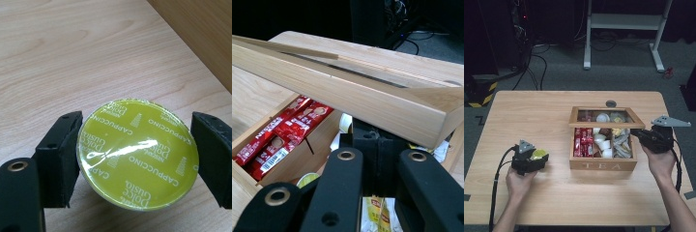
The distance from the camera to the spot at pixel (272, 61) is thirteen centimetres.
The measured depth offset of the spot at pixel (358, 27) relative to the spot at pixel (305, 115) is one hundred thirty-seven centimetres.
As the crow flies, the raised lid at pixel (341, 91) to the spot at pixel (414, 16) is two hundred four centimetres.
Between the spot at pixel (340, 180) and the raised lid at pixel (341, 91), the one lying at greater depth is the raised lid at pixel (341, 91).
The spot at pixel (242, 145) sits twenty-six centimetres from the camera.
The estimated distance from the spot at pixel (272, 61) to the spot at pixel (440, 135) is ten centimetres.
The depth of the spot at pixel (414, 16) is one hundred eighty-four centimetres.
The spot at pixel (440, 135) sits seven centimetres from the camera.
